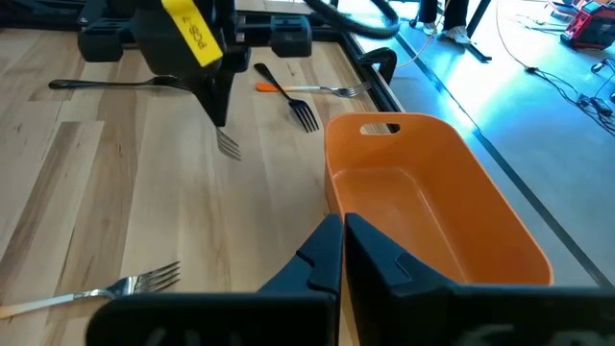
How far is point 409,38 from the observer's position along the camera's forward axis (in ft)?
9.378

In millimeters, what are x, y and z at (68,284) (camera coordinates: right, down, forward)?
(-195, 88, 246)

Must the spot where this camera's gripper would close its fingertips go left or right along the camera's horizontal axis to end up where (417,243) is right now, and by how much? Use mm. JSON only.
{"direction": "right", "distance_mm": 97}

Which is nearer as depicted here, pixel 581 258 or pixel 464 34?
pixel 581 258

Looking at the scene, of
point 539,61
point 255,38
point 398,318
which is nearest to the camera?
point 398,318

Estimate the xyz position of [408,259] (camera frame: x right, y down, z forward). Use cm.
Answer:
(2.2, 2.0, 7.0)

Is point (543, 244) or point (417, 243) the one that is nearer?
point (417, 243)

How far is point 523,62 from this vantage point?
284.4 cm

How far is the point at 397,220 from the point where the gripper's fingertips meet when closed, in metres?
0.245

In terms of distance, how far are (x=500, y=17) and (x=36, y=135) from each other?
13.769ft

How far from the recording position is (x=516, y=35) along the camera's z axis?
3260mm

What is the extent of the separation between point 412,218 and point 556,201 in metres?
1.848

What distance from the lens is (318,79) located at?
0.506 meters

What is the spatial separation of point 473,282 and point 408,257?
0.868 ft

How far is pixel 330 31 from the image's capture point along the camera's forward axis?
0.595m

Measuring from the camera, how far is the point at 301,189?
13.75 inches

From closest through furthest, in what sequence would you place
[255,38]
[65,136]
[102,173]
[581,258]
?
1. [255,38]
2. [102,173]
3. [65,136]
4. [581,258]

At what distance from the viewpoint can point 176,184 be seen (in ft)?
1.073

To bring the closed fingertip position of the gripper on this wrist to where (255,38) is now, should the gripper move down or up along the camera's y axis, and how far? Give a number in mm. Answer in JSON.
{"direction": "up", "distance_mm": 130}

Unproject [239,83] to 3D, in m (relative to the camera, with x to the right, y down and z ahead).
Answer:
(-0.110, -0.135, 0.466)

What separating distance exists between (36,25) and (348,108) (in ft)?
1.606

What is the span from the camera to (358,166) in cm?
37.4

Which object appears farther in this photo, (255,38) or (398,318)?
(255,38)

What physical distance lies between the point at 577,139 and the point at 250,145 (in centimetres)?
261.7

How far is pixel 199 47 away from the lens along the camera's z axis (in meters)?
0.201

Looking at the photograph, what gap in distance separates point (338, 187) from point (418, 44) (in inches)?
113.35

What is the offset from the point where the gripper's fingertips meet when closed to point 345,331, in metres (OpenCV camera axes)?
(0.016, 0.112, 0.148)
